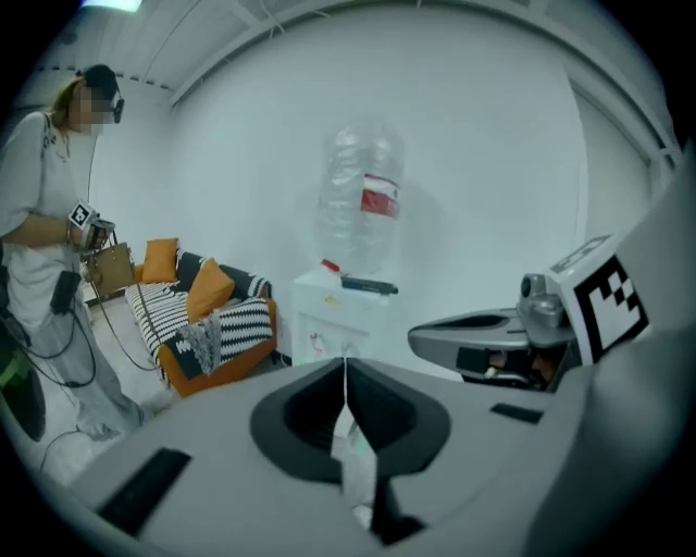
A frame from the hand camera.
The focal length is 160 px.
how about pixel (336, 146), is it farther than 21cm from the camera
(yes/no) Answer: yes
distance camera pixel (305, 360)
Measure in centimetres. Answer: 60.5cm
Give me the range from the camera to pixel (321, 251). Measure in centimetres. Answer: 53.1cm
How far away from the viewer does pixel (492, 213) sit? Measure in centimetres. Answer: 52.7cm
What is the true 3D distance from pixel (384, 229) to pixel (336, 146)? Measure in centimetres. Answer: 28.3cm
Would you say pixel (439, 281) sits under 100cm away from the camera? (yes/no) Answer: yes
